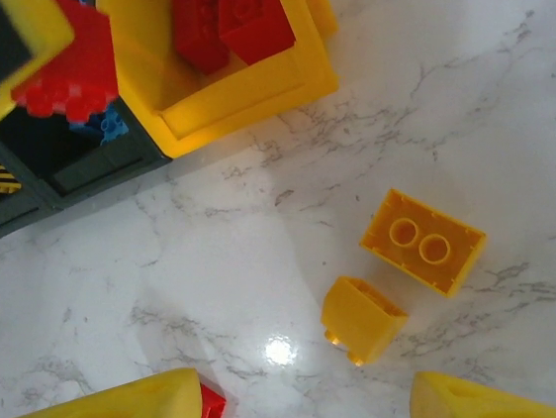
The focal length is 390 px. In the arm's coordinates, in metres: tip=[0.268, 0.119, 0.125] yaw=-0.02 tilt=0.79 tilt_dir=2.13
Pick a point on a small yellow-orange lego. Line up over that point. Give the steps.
Small yellow-orange lego: at (427, 244)
Spot straight below the gripper: (417, 356)
Error right in the image ≈ 0.013 m
Error up in the image ≈ 0.051 m
Image right, in the arm's axes = (cos(yaw), sin(yaw)) = (cos(-0.02), sin(-0.02)) = (1.000, -0.020)
Image up, in the arm's axes = (-sin(yaw), cos(yaw)) = (0.020, 1.000)
Move = error right · image right + error up · image up = 0.013 · (1.000, -0.020) + 0.051 · (0.020, 1.000) = (0.014, 0.051) m
New position = tip + move = (0.268, 0.119) + (0.014, 0.051) = (0.282, 0.170) m
Length of the move = √(0.014² + 0.051²) = 0.053 m
Lined up to begin with (within 0.02 m)? 0.053 ≥ 0.02, so no
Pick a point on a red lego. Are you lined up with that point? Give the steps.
Red lego: at (76, 85)
Spot straight below the gripper: (417, 356)
Error right in the image ≈ -0.108 m
Error up in the image ≈ 0.113 m
Image right, in the arm's axes = (cos(yaw), sin(yaw)) = (cos(-0.02), sin(-0.02)) = (1.000, -0.020)
Image up, in the arm's axes = (-sin(yaw), cos(yaw)) = (0.020, 1.000)
Move = error right · image right + error up · image up = -0.108 · (1.000, -0.020) + 0.113 · (0.020, 1.000) = (-0.106, 0.115) m
New position = tip + move = (0.268, 0.119) + (-0.106, 0.115) = (0.162, 0.234) m
Length of the move = √((-0.106)² + 0.115²) = 0.156 m
Lined up (within 0.02 m)? 0.156 ≥ 0.02, so no
